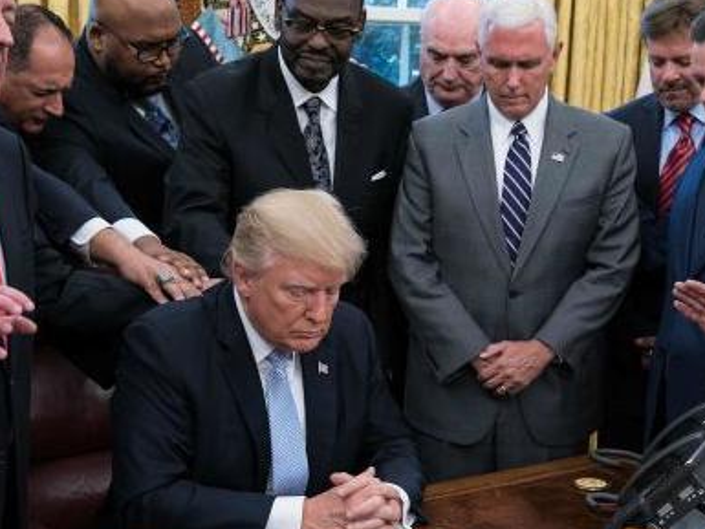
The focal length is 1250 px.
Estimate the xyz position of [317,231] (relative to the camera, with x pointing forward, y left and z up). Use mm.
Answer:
(2446, 69, 63)

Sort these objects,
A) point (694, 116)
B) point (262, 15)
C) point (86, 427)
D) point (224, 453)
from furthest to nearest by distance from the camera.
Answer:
1. point (262, 15)
2. point (694, 116)
3. point (86, 427)
4. point (224, 453)

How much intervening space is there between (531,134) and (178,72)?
1239 millimetres

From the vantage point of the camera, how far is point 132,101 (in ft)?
11.6

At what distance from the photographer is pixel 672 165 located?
12.8ft

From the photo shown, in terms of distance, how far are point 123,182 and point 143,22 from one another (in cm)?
43

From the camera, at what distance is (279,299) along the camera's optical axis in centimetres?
246

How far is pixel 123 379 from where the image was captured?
2511mm

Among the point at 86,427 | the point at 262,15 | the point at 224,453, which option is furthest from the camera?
the point at 262,15

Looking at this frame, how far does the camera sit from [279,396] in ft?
8.41

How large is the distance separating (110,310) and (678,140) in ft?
6.49

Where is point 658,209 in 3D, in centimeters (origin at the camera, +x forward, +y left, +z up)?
(387, -92, 16)

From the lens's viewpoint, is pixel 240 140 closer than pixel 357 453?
No

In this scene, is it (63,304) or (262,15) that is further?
(262,15)

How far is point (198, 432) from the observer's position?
8.15ft

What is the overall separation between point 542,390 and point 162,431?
1.20 meters

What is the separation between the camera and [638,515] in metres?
2.32

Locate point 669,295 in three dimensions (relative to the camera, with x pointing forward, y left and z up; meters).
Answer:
(3.38, -0.84, -0.09)

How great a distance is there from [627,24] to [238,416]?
4.81 metres

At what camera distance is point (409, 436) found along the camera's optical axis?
2.75 metres

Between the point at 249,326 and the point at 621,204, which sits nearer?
the point at 249,326

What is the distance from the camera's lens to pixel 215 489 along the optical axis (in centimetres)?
233

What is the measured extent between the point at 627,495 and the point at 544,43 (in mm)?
1394
